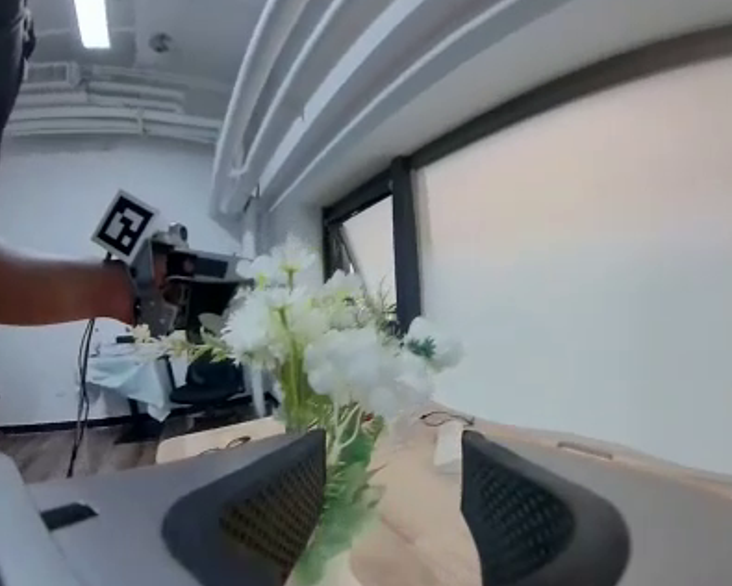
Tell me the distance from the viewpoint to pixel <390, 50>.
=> 790 mm
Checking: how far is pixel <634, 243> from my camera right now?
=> 561 mm
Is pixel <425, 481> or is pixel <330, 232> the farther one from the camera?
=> pixel <330, 232>
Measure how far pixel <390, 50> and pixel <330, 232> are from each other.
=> 1300 mm
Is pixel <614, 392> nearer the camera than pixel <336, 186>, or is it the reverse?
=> pixel <614, 392>
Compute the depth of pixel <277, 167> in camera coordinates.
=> 1756 mm
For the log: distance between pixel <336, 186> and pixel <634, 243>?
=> 1481 mm
